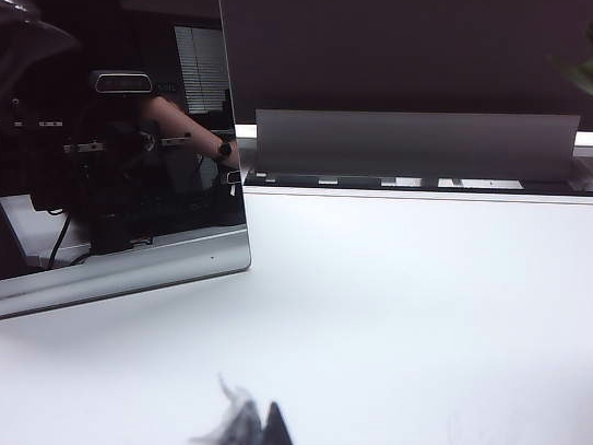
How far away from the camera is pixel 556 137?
1.774 feet

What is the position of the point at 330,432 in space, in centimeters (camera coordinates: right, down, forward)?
(1.8, 11.2, 26.6)

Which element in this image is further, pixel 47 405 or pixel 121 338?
pixel 121 338

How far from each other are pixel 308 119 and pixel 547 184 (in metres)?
0.270

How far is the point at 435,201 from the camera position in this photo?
19.48 inches

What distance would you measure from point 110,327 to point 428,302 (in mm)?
224

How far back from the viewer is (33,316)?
1.164ft

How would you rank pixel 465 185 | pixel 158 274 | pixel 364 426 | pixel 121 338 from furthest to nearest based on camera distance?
pixel 465 185 > pixel 158 274 > pixel 121 338 > pixel 364 426

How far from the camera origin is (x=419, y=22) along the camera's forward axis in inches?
21.10

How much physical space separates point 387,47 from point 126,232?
35.7 cm

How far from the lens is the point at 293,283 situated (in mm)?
382

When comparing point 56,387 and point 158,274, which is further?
point 158,274

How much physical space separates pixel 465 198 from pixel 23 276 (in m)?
0.396

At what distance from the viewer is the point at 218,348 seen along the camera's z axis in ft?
1.060

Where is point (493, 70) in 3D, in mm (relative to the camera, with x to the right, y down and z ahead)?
(219, -169, 550)

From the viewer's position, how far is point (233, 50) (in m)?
0.573

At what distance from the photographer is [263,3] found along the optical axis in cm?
54.6

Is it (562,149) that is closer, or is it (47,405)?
(47,405)

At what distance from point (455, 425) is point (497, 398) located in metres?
0.034

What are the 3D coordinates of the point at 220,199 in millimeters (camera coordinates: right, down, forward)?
(-57, -17, 373)

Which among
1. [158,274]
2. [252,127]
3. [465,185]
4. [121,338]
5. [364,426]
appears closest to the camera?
[364,426]

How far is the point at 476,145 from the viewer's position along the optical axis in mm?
554

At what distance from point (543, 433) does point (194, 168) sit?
27.3cm
